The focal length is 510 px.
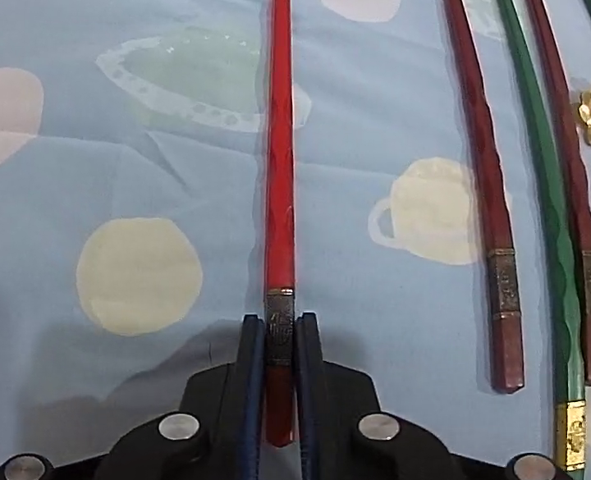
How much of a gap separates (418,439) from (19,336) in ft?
0.359

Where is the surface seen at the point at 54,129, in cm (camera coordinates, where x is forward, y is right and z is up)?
(14.7, -7.8, 3.5)

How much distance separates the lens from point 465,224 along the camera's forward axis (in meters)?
0.143

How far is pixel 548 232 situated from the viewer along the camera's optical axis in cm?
14.2

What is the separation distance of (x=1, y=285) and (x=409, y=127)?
13.3 cm

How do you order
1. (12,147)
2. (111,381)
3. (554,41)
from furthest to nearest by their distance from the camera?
(554,41)
(12,147)
(111,381)

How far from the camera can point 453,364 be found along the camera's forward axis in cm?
12.9

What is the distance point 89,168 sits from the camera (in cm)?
14.3

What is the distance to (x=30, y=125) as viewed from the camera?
0.148m

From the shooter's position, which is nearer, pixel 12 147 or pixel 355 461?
pixel 355 461

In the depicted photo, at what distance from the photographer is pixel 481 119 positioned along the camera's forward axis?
151mm

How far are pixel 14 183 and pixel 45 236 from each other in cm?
2.3

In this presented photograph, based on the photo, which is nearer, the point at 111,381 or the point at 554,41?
the point at 111,381

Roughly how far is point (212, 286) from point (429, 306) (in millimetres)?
59

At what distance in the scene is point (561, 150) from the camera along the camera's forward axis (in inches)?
5.98

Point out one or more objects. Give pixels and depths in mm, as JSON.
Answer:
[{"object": "light blue tablecloth", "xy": [112, 190], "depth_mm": 141}]

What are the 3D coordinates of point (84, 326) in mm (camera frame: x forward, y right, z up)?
(128, -57, -25)

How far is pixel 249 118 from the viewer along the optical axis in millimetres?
151
